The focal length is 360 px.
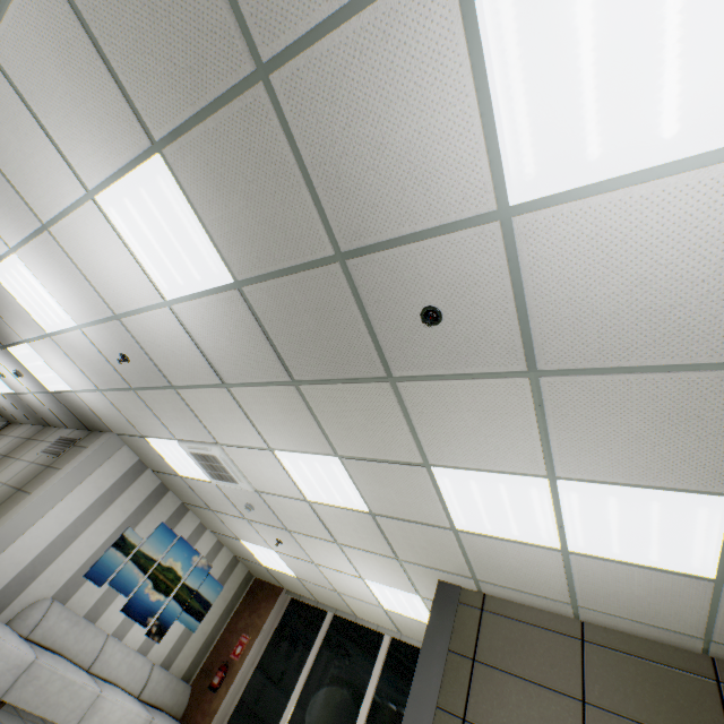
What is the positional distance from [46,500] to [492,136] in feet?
24.7

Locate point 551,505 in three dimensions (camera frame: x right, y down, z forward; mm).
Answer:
(1523, 1150, 2910)

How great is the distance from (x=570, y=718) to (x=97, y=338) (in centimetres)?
634

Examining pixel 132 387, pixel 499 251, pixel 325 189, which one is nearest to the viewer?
pixel 499 251

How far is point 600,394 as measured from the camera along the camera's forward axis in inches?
84.5

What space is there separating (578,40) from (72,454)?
836 cm

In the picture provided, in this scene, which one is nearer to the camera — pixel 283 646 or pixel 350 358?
pixel 350 358

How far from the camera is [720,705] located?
3023mm

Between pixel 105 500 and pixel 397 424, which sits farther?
pixel 105 500

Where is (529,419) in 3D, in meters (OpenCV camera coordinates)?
(1.15, 0.39, 2.47)

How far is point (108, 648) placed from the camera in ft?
19.9

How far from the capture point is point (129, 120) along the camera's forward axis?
92.0 inches

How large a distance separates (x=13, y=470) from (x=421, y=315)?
8.75 metres

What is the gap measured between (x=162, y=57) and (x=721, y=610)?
5412mm

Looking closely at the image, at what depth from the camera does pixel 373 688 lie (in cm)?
632

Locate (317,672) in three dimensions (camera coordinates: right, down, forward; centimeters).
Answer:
(-85, 591, 689)

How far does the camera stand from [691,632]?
10.4 feet

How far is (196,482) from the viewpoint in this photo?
6.30m

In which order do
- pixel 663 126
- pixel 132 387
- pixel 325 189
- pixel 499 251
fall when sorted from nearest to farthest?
pixel 663 126
pixel 499 251
pixel 325 189
pixel 132 387

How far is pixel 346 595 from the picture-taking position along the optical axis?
264 inches

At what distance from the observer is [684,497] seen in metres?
2.34

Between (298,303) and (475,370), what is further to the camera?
(298,303)

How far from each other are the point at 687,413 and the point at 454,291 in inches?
56.9
